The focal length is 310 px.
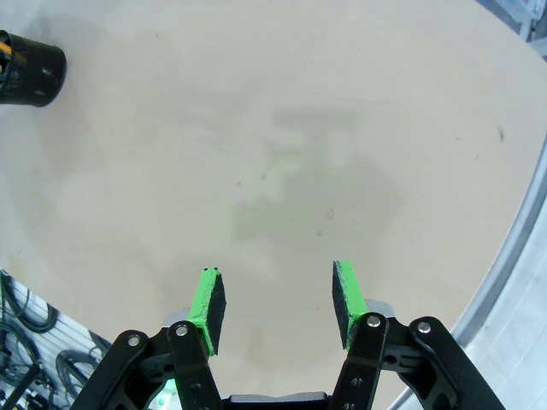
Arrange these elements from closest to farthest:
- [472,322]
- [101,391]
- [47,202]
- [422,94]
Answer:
[101,391], [422,94], [47,202], [472,322]

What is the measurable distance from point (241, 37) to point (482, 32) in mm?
278

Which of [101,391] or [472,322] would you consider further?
[472,322]

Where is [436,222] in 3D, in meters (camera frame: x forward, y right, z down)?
(0.312, 0.179, 0.012)

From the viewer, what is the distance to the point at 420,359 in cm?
9.2

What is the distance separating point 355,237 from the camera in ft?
1.04

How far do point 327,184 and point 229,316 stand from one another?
0.611ft

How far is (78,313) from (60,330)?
10.95 inches

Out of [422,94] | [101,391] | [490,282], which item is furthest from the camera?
[490,282]

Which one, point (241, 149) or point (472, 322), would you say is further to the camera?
point (472, 322)

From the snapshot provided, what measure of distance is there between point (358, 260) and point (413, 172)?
111 mm

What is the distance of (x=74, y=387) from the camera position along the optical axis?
554mm

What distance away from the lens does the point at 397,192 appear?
1.006 feet

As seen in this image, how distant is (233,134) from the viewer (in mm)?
298

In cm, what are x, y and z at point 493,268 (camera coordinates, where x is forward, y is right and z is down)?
(32.9, 28.5, 7.5)

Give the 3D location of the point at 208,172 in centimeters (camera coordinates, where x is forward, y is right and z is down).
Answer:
(30.7, -6.6, -4.0)

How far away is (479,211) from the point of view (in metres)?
0.31

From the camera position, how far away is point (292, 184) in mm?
308

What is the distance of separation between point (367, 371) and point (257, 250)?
0.25m

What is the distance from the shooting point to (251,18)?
270mm

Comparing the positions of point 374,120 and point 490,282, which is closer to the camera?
point 374,120

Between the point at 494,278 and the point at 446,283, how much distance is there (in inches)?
4.16

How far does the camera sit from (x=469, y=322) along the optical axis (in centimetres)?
37.9
